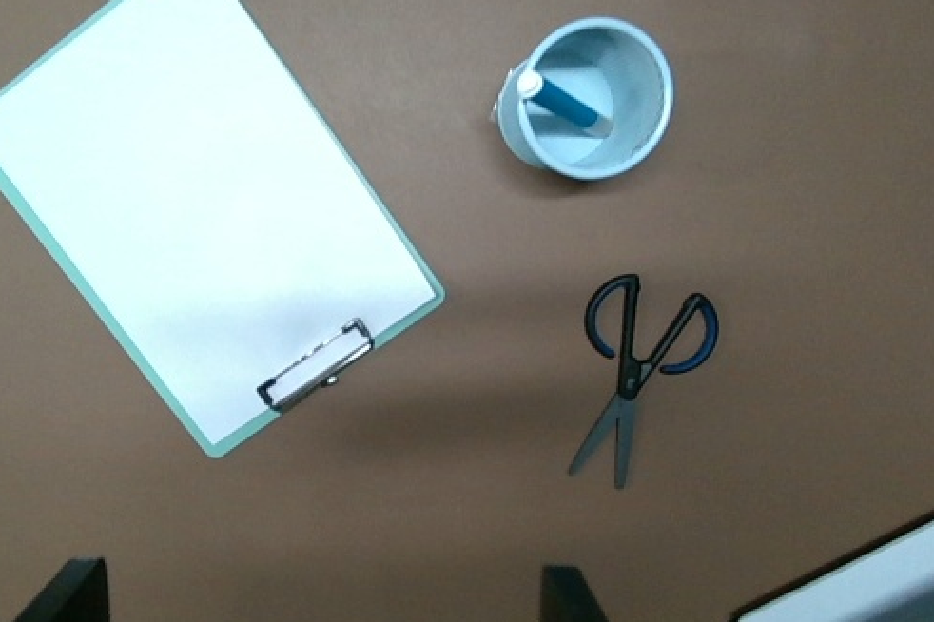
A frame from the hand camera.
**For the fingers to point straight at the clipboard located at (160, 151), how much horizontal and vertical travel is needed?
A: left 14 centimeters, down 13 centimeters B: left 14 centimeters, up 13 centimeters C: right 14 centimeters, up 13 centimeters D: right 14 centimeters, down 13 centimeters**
B

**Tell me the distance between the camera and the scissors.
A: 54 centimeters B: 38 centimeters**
A

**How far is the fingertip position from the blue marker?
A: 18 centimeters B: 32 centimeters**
B

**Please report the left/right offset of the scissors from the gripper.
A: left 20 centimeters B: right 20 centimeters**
B

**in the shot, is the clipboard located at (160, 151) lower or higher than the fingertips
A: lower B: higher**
B

